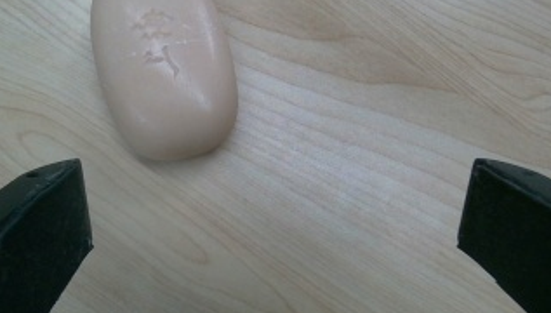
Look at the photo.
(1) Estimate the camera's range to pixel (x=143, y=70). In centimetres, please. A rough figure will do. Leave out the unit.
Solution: 15
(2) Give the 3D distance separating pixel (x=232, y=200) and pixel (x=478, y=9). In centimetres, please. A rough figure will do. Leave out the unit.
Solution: 16
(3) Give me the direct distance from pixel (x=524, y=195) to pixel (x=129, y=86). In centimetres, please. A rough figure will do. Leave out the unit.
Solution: 14
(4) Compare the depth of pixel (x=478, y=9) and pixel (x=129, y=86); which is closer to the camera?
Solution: pixel (x=129, y=86)
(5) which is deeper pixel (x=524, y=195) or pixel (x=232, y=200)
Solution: pixel (x=232, y=200)
